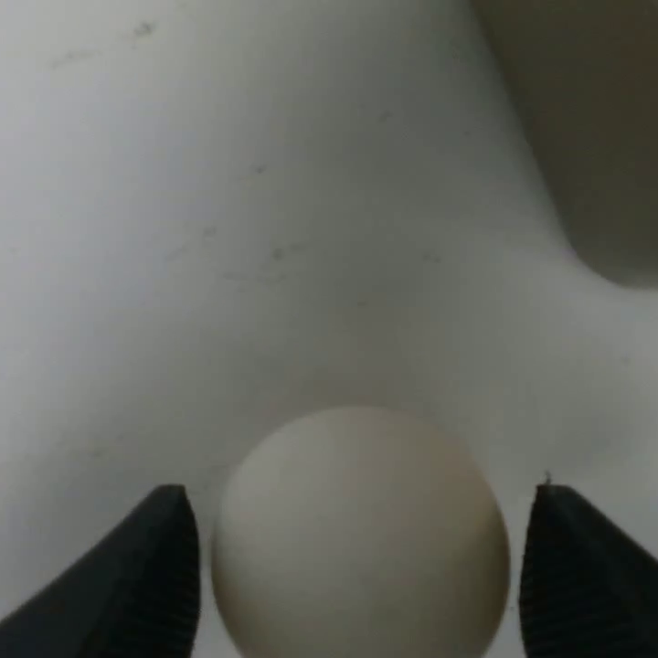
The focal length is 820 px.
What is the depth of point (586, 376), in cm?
14.8
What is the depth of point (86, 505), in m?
0.131
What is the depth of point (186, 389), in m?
0.136
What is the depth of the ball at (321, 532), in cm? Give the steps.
True size ≈ 4.1 cm
Edges: (215, 532), (505, 532)
Apparent size = 505 − 215 = 290 px
Distance = focal length × true size ÷ apparent size = 820 × 4.1 ÷ 290 = 11.6 cm
